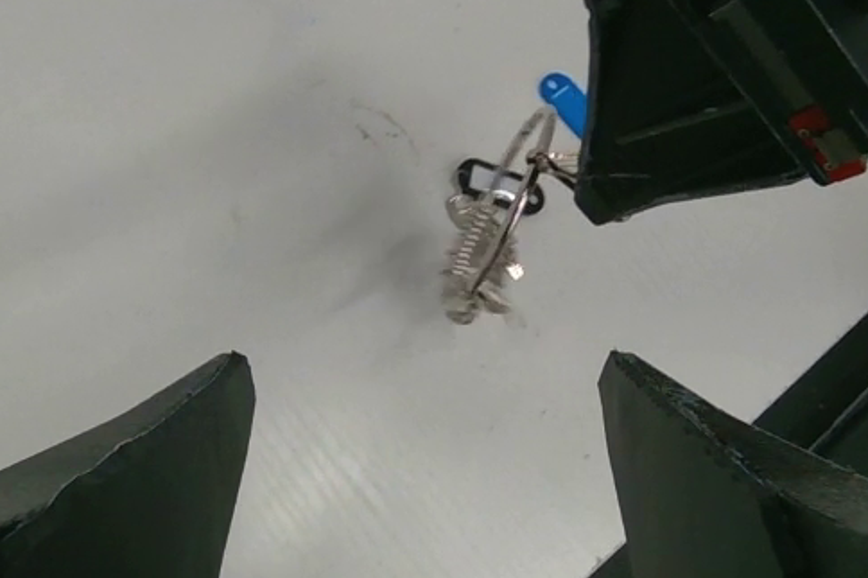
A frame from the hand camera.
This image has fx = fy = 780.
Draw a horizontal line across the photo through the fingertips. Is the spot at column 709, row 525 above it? no
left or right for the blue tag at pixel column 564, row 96 right
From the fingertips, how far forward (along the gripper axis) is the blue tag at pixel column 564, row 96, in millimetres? 268
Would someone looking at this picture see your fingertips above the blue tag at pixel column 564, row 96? no
